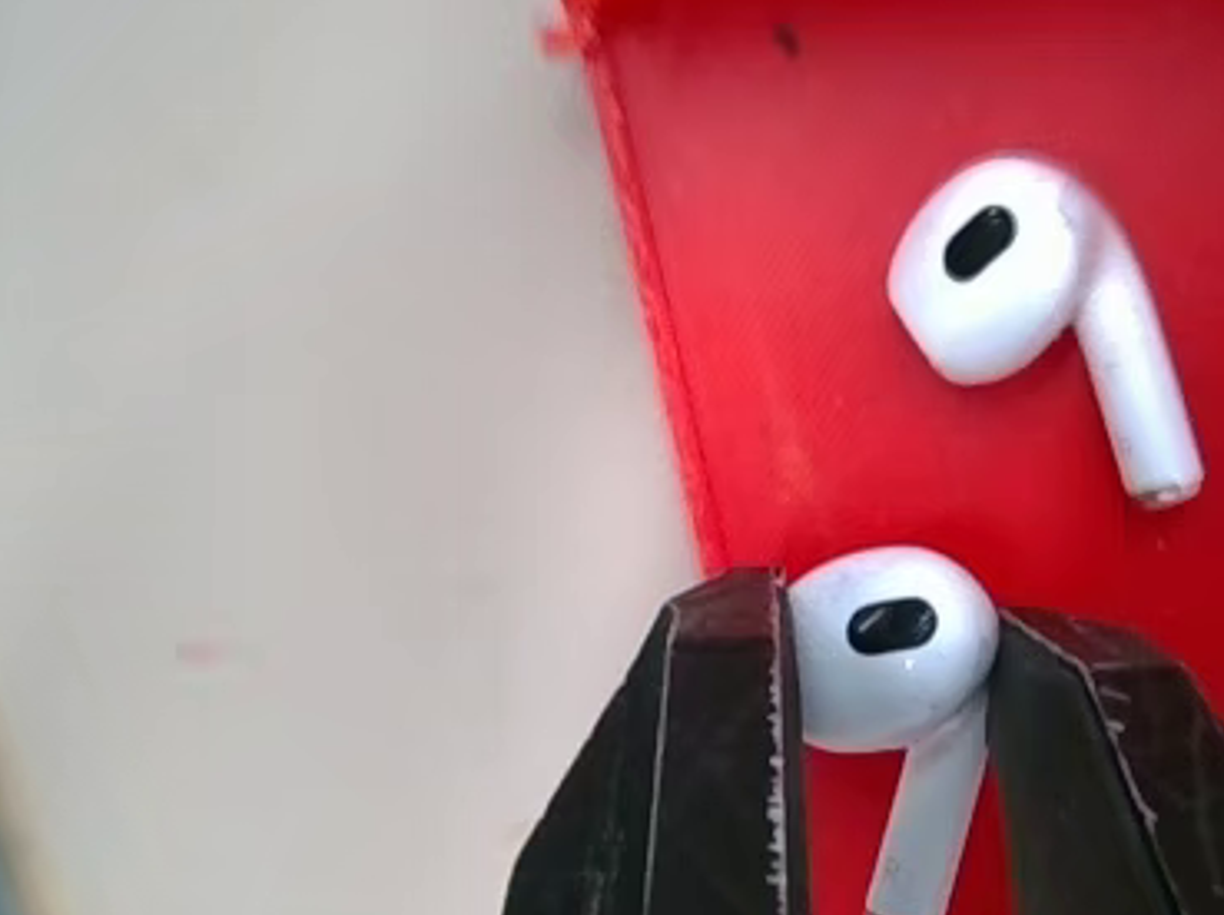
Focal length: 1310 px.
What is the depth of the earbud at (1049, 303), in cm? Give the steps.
Real size ≈ 2.5 cm
Opposite edges: (917, 218), (1179, 387)
Apparent size = √((1179 - 917)² + (387 - 218)²) = 312 px
Depth = focal length × real size / apparent size = 1310 × 2.5 / 312 = 10.5 cm
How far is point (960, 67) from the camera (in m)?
0.103
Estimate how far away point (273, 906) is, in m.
0.121
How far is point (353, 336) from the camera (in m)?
0.111
